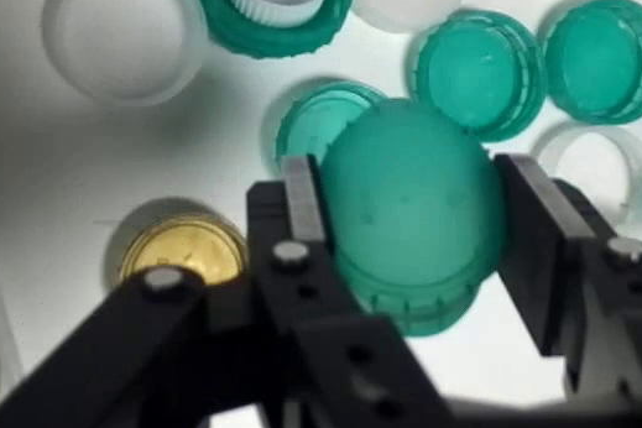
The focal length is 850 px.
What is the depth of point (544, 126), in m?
0.267
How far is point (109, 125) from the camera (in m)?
0.232
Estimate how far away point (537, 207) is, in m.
0.147
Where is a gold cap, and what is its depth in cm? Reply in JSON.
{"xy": [192, 245], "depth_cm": 23.4}
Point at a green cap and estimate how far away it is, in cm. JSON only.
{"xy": [415, 215], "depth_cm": 15.5}
